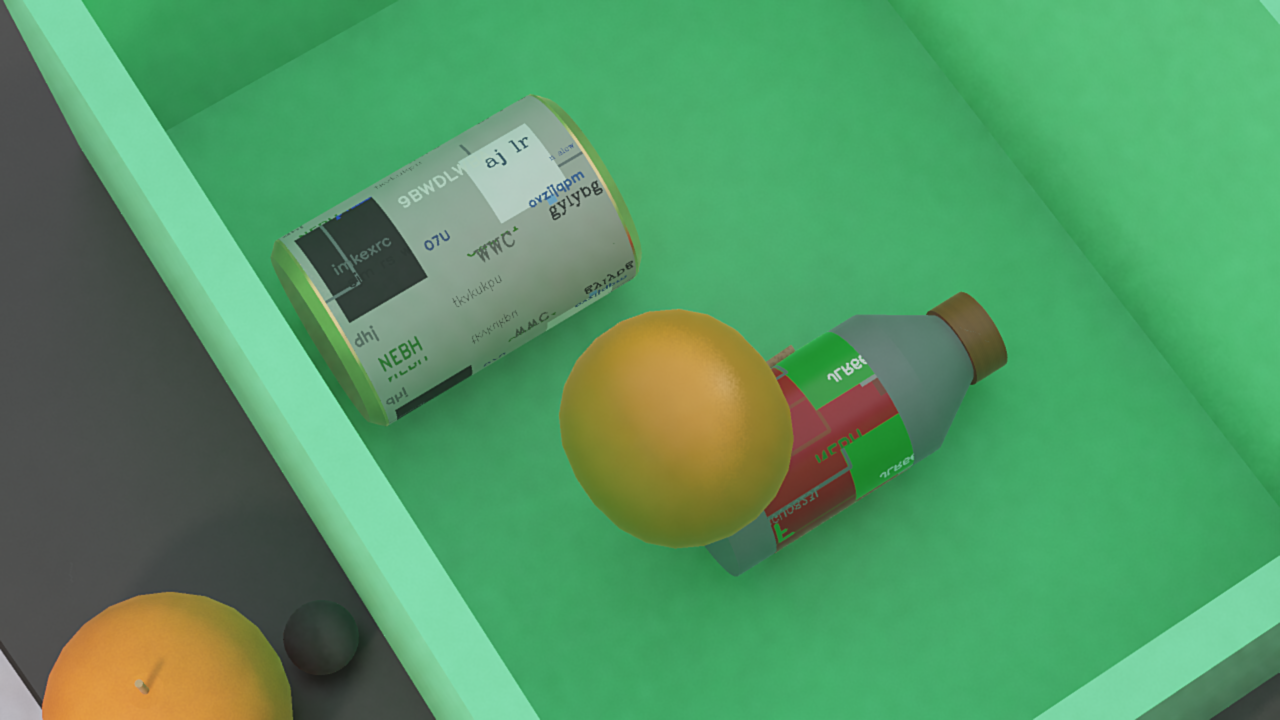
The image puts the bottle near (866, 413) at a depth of 785 millimeters.
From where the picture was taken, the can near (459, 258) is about 785 millimeters away.
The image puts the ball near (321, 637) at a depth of 791 millimeters.
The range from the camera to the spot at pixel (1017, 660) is 809 millimeters.
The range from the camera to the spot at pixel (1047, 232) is 865 millimeters.
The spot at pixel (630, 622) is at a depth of 814 millimeters.
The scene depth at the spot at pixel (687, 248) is 863 millimeters.
